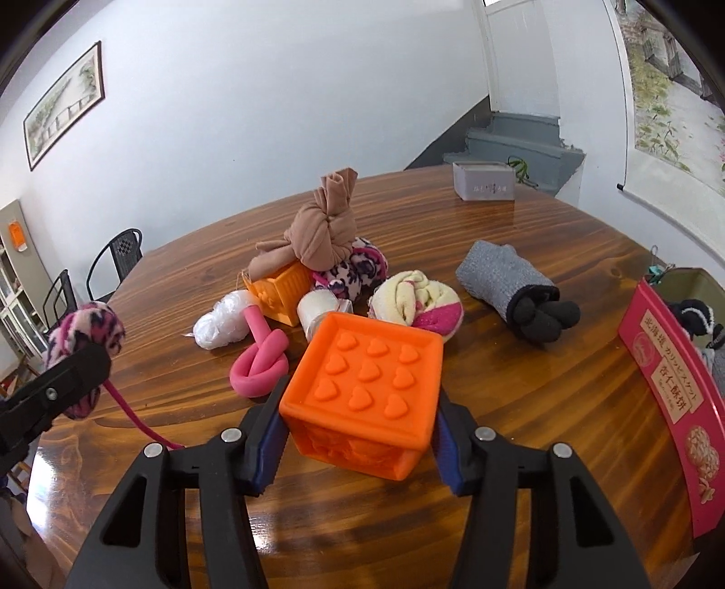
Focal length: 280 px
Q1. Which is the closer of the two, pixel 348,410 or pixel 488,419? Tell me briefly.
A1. Pixel 348,410, I think.

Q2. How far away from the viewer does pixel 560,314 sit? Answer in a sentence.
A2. I'd say 0.154m.

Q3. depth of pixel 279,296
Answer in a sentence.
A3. It's 0.238m away.

